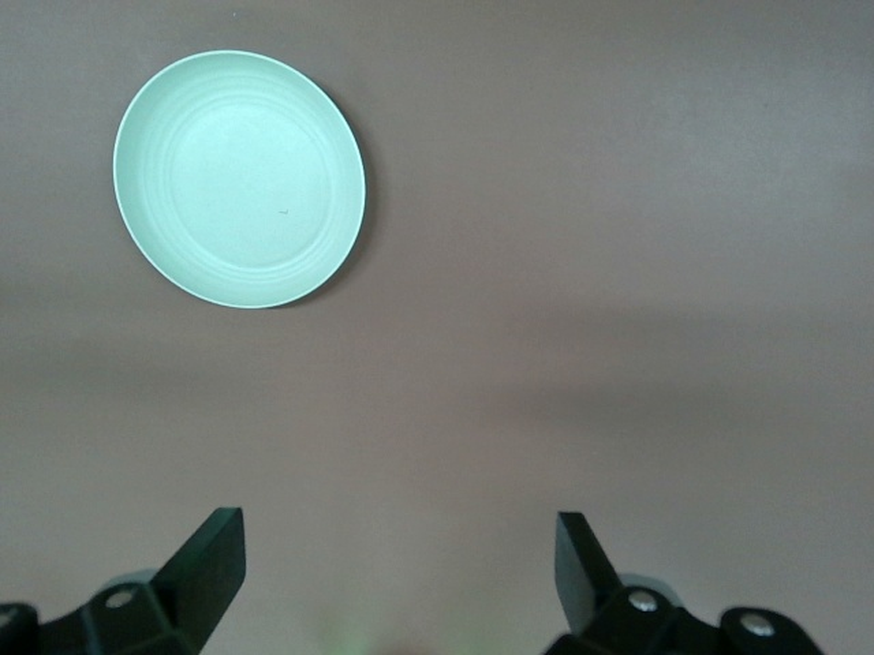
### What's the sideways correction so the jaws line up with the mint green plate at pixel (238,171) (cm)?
17.5 left

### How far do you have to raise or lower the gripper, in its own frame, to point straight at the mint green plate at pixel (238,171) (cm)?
16.9 up

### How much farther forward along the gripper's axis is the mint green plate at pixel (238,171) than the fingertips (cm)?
35.3

